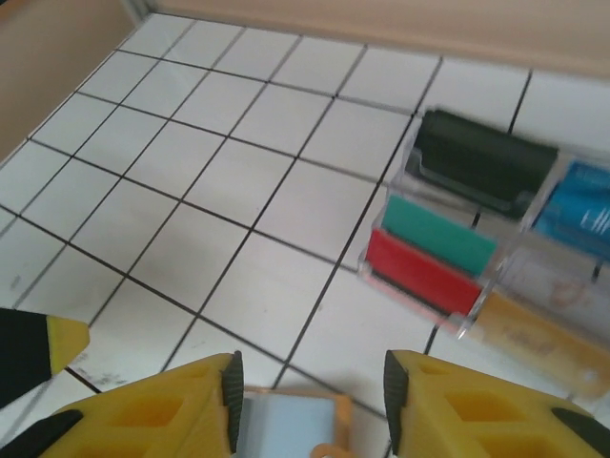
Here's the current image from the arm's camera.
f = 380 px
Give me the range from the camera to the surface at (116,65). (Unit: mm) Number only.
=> 587
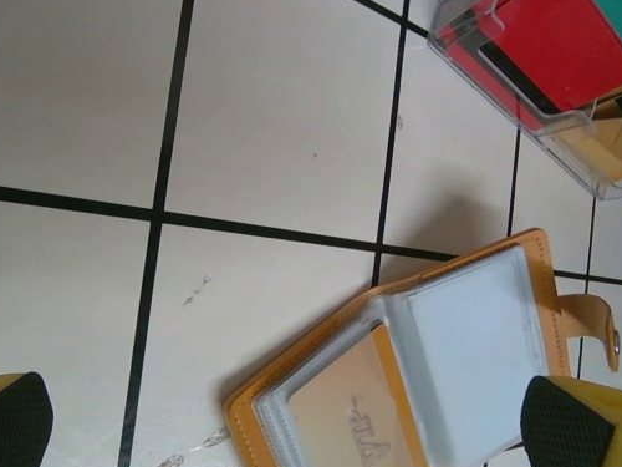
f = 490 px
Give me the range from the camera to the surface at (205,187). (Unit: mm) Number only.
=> 161
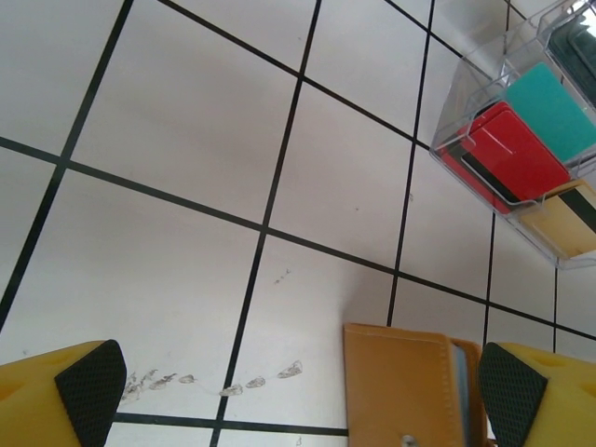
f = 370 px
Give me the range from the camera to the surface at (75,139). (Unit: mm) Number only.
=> 163
